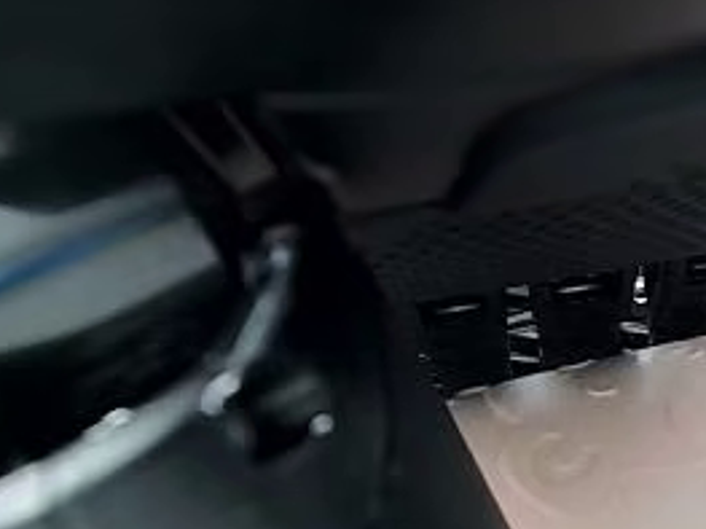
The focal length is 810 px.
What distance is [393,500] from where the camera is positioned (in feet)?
0.196

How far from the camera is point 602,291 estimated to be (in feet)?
0.344

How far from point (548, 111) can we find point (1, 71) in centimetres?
3.5

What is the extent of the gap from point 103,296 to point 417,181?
0.083 feet

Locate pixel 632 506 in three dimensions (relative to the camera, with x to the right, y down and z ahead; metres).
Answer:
(0.036, 0.031, 0.097)

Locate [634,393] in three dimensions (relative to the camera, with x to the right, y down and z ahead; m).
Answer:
(0.039, 0.018, 0.107)

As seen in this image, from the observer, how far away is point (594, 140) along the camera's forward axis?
61 mm

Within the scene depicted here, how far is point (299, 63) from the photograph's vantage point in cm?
5.5

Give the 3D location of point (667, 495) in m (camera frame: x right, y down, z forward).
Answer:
(0.040, 0.030, 0.097)

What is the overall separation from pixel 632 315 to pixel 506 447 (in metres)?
0.026

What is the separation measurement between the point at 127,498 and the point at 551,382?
0.237 feet

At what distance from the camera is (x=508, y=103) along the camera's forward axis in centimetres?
5.9

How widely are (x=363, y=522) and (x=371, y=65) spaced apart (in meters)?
0.032

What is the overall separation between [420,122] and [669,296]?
6.2cm

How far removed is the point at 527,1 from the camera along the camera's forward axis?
51mm

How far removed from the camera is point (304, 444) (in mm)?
57

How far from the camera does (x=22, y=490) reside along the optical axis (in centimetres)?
5.3

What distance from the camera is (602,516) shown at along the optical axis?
0.318 feet
